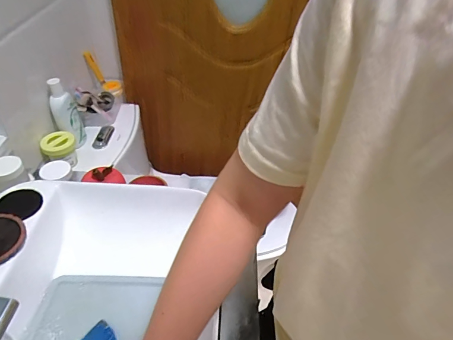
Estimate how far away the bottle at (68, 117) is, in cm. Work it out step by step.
Opposite edges: (52, 77), (77, 147)
Physical span ≈ 19.5 cm
Apparent span = √((77 − 52)² + (147 − 77)²) = 74 px
Focal length ≈ 330 px
Depth = focal length × physical span / apparent span = 330 × 19.5 / 74 = 87.0 cm
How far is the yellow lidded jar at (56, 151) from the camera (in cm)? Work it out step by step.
Opposite edges: (40, 148), (76, 148)
Physical span ≈ 9.2 cm
Apparent span = 76 − 40 = 36 px
Depth = focal length × physical span / apparent span = 330 × 9.2 / 36 = 84.3 cm
